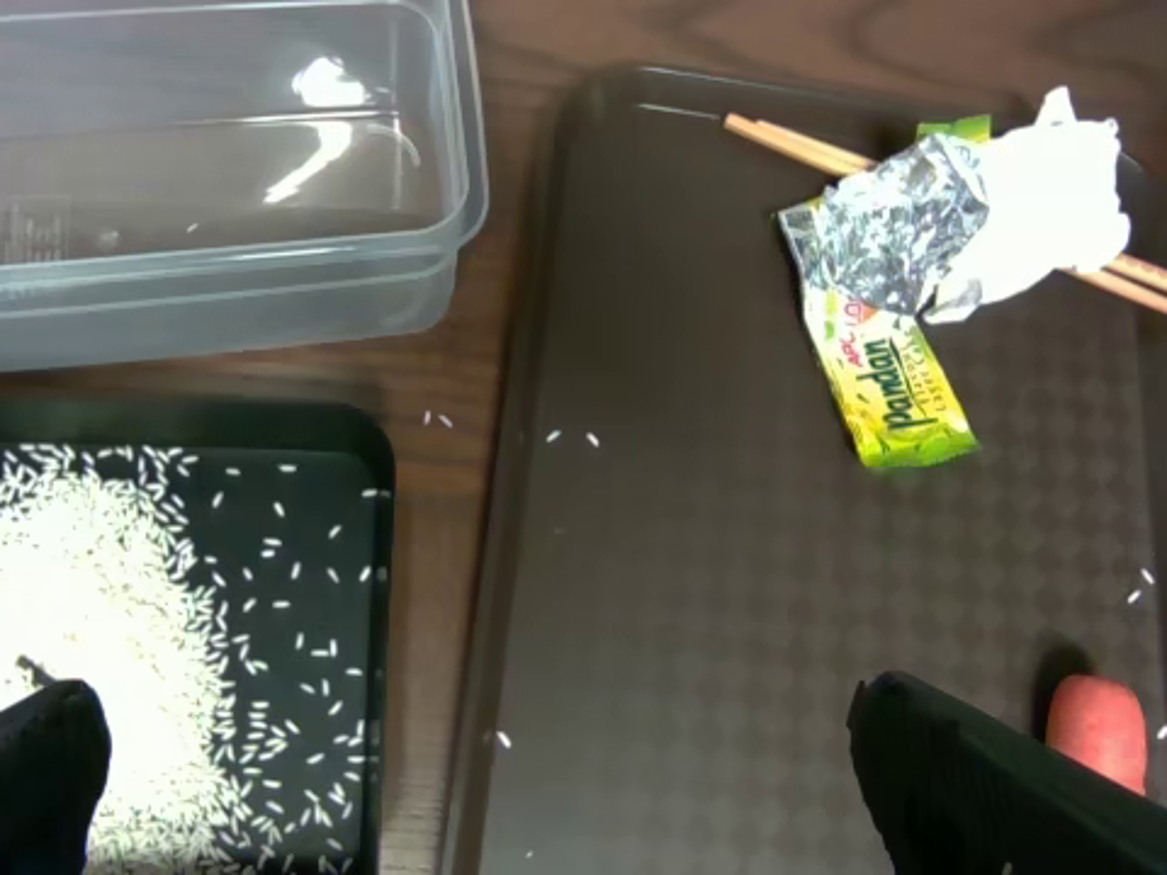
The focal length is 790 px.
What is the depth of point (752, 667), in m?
0.316
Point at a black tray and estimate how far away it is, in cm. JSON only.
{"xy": [723, 572], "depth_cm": 32.5}
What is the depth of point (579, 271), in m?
0.356
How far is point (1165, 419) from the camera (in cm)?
35.3
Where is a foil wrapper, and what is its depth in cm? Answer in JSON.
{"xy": [878, 234], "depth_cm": 33.2}
